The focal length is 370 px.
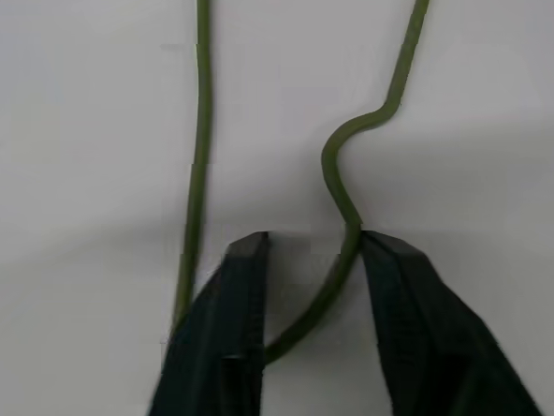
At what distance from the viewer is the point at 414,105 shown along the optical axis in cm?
11.0

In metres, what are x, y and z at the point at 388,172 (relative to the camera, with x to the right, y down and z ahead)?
(0.032, -0.010, 0.106)

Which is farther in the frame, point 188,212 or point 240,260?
point 188,212

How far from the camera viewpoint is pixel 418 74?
0.364 feet

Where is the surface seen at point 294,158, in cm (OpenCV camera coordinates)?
(0.5, -1.4, 10.8)

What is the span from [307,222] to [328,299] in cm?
2.2

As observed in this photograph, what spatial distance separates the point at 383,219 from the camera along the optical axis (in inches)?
4.05

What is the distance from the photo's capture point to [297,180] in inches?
4.18

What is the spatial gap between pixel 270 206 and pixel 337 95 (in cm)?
4.0

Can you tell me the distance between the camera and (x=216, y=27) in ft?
0.378

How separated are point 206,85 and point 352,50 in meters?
0.047

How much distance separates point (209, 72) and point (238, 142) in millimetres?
24

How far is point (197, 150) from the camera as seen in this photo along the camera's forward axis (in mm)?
108

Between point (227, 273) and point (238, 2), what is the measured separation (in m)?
0.092

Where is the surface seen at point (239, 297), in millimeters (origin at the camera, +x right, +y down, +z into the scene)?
(-7, 16, 67)

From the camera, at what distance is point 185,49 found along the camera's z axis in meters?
0.115

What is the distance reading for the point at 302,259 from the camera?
0.102 meters

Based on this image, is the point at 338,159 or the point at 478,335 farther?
the point at 338,159

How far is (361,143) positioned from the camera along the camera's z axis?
10.7cm

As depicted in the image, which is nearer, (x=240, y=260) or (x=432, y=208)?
(x=240, y=260)
